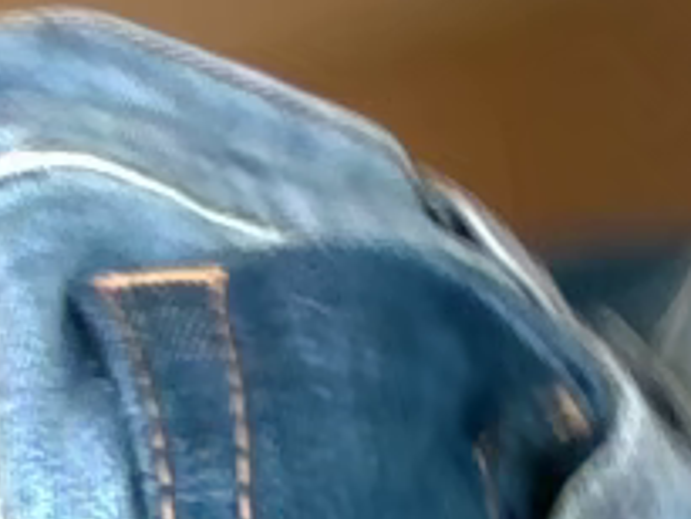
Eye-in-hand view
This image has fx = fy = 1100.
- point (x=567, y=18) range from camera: 502 mm
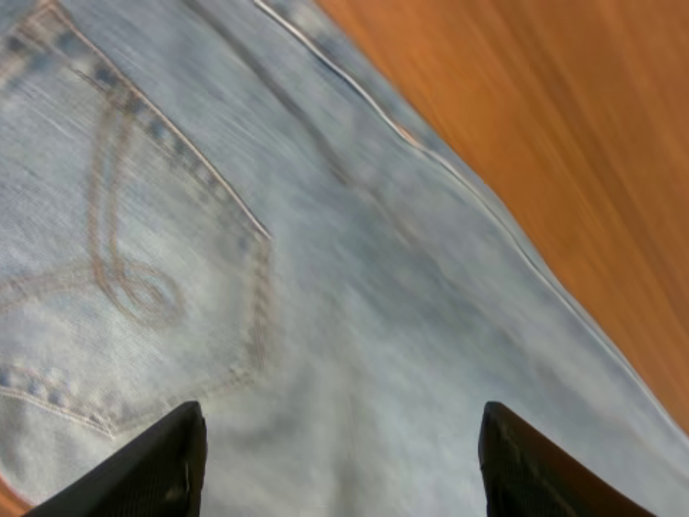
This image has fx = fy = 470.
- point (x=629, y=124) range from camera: 281 mm
